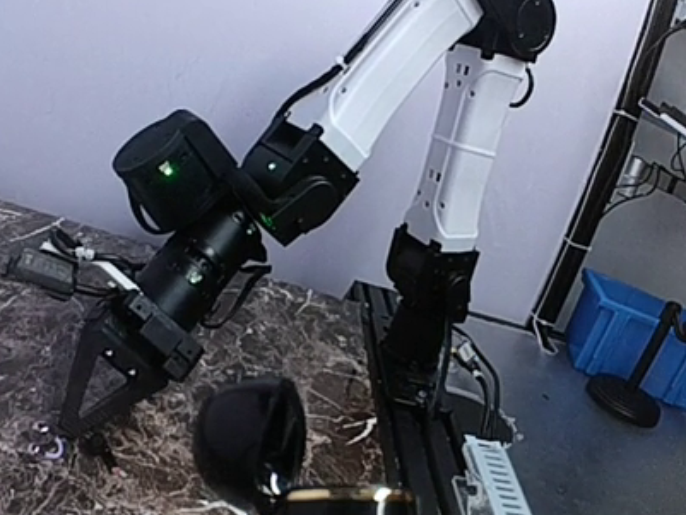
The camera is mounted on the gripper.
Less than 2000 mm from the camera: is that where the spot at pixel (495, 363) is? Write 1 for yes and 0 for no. 1
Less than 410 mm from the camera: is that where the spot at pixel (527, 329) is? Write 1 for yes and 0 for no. 0
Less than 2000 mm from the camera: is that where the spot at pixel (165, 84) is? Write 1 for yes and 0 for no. 1
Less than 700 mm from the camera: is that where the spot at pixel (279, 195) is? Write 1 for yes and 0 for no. 1
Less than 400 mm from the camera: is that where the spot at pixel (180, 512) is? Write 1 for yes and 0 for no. 1
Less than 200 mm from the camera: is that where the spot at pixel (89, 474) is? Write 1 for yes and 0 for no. 0
